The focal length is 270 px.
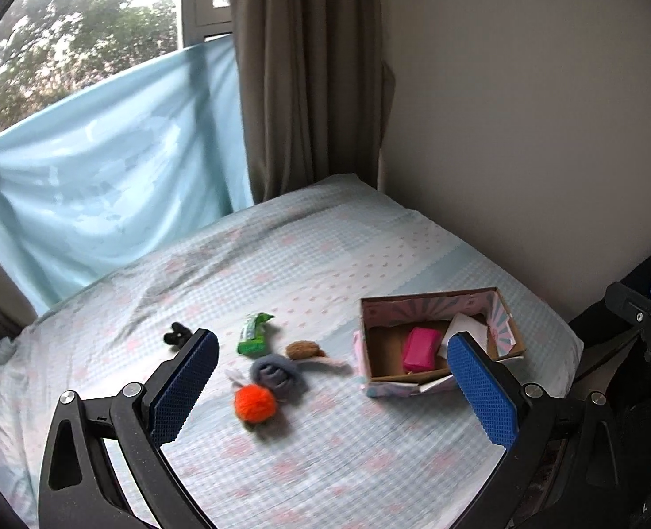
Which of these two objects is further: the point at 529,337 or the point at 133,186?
the point at 133,186

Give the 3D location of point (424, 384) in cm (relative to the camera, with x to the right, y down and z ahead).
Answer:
(17.1, 21.0, 41.9)

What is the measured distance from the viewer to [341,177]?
3.524 ft

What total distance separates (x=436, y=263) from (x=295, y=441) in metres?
0.58

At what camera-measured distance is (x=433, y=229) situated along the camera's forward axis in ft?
2.79

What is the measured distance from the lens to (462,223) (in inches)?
34.76

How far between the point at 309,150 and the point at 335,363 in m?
0.75

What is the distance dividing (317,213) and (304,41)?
0.60 metres

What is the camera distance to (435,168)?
0.87 m

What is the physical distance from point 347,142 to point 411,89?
13.73 inches

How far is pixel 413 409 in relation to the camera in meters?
0.44

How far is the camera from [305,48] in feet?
2.21

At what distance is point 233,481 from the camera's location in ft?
1.14

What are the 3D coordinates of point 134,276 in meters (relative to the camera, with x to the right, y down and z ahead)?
(-0.617, 0.041, 0.722)

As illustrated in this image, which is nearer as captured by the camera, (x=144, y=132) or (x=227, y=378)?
(x=227, y=378)

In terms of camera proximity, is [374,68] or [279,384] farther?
[374,68]

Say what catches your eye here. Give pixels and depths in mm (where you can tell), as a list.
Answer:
- cardboard box (506, 335): 463 mm
- green packet (254, 334): 559 mm
- grey rolled cloth (275, 375): 485 mm
- pink pouch (418, 349): 497 mm
- blue cloth (103, 183)
- bed (316, 268): 738 mm

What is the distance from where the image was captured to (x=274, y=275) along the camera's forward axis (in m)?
0.72
